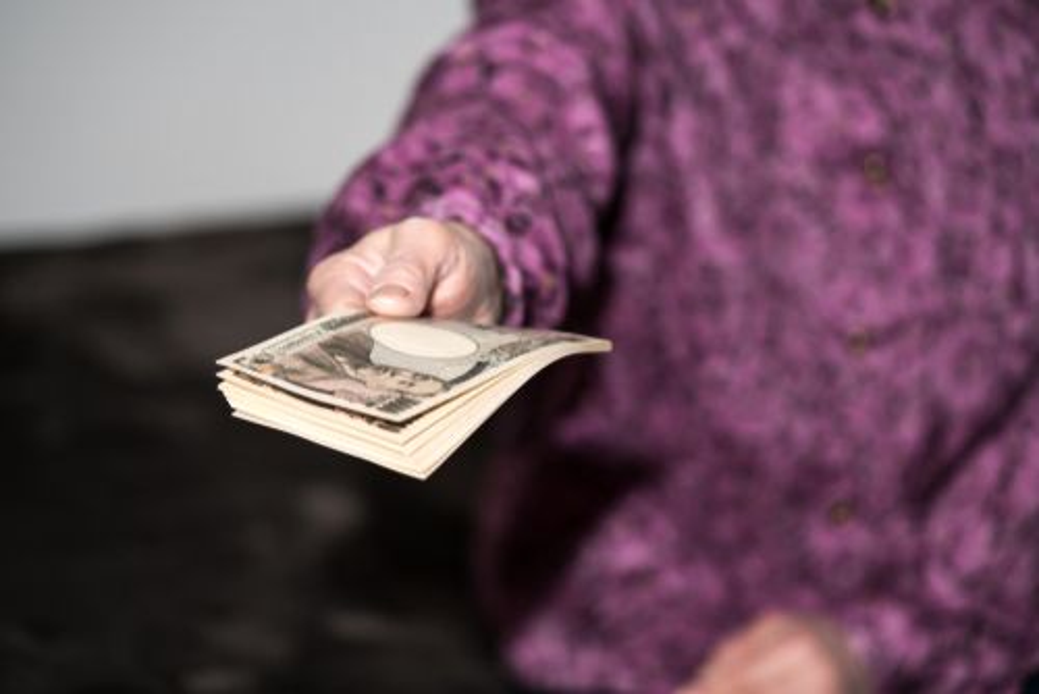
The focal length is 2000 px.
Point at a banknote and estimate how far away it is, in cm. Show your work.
Pixel: (397, 360)
Edges: (223, 364), (605, 348)
Apparent span = sqrt((605 - 223)**2 + (364 - 348)**2) = 382 px
Real span ~ 14.3 cm
Distance = focal length * real span / apparent span = 2000 * 14.3 / 382 = 74.9 cm
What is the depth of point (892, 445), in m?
1.00
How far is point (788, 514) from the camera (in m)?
1.02
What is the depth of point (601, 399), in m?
1.02
